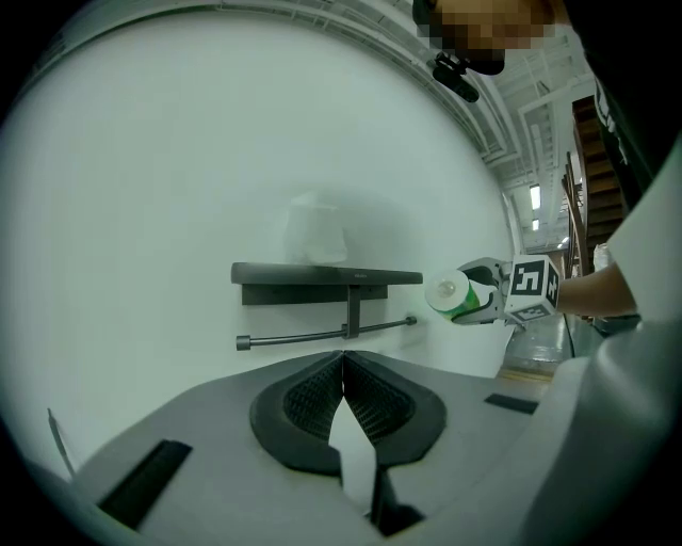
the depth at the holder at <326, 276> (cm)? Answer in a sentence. Along the camera's viewing axis, the holder at <326, 276> is 17.8 centimetres out.
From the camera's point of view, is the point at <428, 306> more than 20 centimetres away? Yes.
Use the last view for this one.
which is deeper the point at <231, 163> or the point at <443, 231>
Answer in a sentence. Comparing the point at <443, 231> and the point at <231, 163>, the more distant object is the point at <443, 231>.
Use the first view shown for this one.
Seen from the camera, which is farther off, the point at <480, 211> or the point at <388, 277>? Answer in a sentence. Of the point at <480, 211> and the point at <388, 277>, the more distant from the viewpoint is the point at <480, 211>.
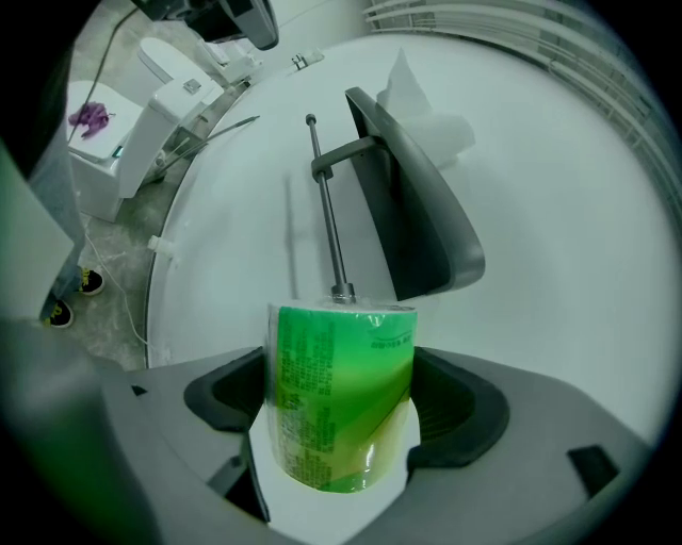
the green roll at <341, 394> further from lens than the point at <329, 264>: No.
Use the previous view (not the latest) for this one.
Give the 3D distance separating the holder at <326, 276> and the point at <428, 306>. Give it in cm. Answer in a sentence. distance from the holder at <326, 276> to the point at <428, 306> is roughly 37.1 centimetres
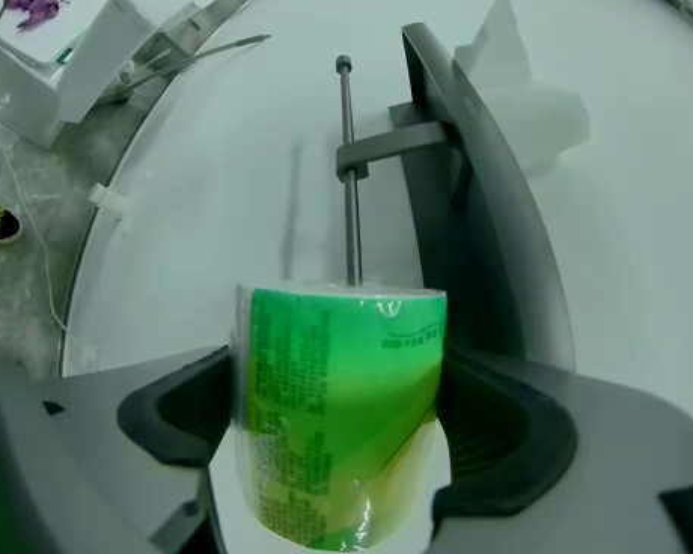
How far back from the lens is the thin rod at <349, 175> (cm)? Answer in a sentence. The camera's distance to the thin rod at <349, 175> comes out to 12.9 centimetres.
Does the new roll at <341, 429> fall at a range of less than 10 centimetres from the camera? Yes.
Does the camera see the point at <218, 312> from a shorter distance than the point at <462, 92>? No.
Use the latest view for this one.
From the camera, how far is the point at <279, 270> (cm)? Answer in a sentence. Along the camera's viewing axis, the point at <279, 270> is 22.3 centimetres out.
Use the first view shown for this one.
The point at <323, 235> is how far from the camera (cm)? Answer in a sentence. Measured from the camera, the point at <323, 235> is 15.5 centimetres away.
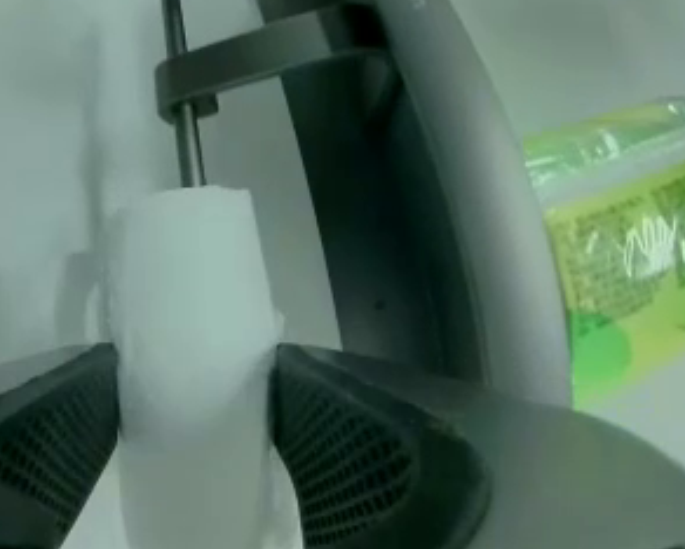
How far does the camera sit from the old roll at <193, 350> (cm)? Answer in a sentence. Seen from the camera, the old roll at <193, 350> lies at a depth of 9.2 centimetres.
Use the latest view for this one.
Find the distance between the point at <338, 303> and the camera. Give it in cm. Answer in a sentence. The picture puts the point at <338, 303> at a depth of 17.6 centimetres.
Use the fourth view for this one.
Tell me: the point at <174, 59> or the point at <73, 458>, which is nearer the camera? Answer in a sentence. Of the two, the point at <174, 59> and the point at <73, 458>, the one nearest the camera is the point at <73, 458>.
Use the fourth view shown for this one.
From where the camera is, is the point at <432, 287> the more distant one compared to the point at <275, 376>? Yes.
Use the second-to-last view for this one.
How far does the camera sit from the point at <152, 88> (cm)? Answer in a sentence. From the lens, the point at <152, 88> is about 68.8 centimetres away.
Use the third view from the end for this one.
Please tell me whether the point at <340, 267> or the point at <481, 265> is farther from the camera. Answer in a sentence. Between the point at <340, 267> and the point at <481, 265>, the one lying at greater depth is the point at <340, 267>.
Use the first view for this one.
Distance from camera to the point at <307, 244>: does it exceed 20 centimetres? No.
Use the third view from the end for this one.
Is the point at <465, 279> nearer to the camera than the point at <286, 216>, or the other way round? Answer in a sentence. When the point at <286, 216> and the point at <465, 279> are compared by distance to the camera, the closer is the point at <465, 279>.
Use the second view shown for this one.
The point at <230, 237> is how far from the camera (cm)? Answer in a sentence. Seen from the camera, the point at <230, 237> lies at a depth of 29.9 centimetres.
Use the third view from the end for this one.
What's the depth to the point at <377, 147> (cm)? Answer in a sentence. The depth of the point at <377, 147> is 12.7 centimetres.
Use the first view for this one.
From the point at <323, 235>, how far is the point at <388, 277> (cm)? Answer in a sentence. The estimated distance from the point at <388, 277> to the point at <323, 235> is 11.7 centimetres.
